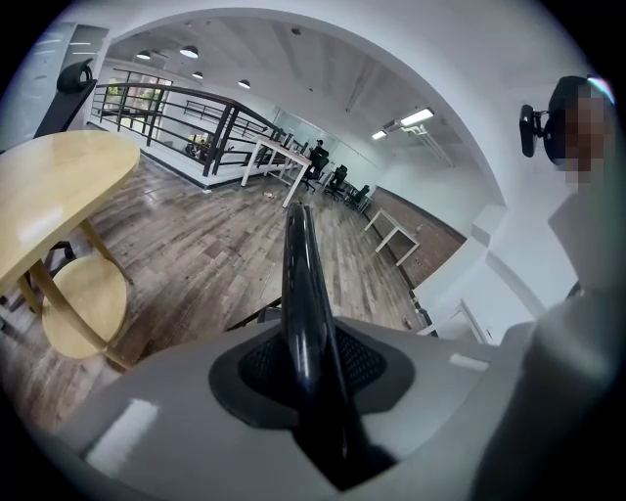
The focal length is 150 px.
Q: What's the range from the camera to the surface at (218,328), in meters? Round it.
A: 0.63 m
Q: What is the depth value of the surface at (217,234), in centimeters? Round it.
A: 108 cm
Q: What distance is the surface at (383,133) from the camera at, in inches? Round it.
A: 148 in
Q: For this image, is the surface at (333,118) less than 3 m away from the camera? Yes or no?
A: no
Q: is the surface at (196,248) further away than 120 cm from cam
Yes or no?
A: no
